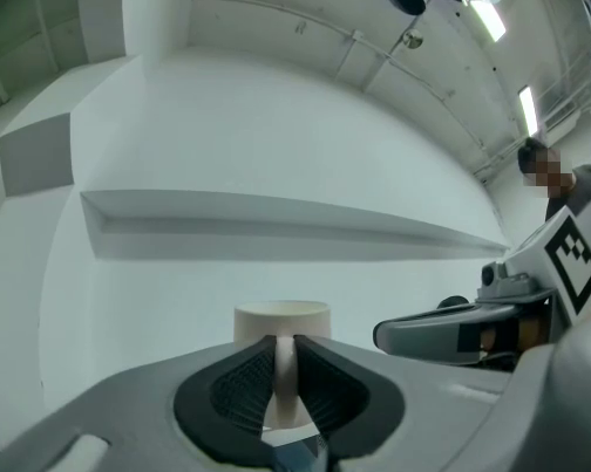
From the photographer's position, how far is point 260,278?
0.563 metres

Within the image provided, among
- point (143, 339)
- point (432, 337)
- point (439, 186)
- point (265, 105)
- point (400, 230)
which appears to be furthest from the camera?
point (439, 186)

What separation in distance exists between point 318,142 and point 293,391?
0.838 m

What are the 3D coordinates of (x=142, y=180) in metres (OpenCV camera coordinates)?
(-0.425, -0.163, 0.392)

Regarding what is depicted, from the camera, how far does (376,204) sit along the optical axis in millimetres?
692

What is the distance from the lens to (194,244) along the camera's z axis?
0.529 metres

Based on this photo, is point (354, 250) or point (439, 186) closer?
point (354, 250)

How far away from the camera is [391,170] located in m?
0.893

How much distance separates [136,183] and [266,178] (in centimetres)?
38.4

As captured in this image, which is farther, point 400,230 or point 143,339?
point 400,230

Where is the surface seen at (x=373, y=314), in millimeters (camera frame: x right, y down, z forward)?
(326, 321, 658)

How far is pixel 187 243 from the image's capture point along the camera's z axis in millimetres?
523

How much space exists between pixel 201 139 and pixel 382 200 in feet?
2.436

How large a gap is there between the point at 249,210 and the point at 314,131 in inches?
20.39

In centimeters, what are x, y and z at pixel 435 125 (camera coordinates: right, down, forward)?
(191.2, -153.9, 188.0)

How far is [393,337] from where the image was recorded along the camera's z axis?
108 millimetres

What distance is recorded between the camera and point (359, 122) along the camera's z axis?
3.432 feet

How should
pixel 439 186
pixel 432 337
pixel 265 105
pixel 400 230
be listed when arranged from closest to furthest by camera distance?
pixel 432 337
pixel 265 105
pixel 400 230
pixel 439 186

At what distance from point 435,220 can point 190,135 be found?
1.239m

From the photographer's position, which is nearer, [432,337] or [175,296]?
[432,337]

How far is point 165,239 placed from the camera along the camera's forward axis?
0.501 metres

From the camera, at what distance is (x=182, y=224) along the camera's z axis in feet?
1.775

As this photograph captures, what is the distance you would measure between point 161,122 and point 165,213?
0.360 metres
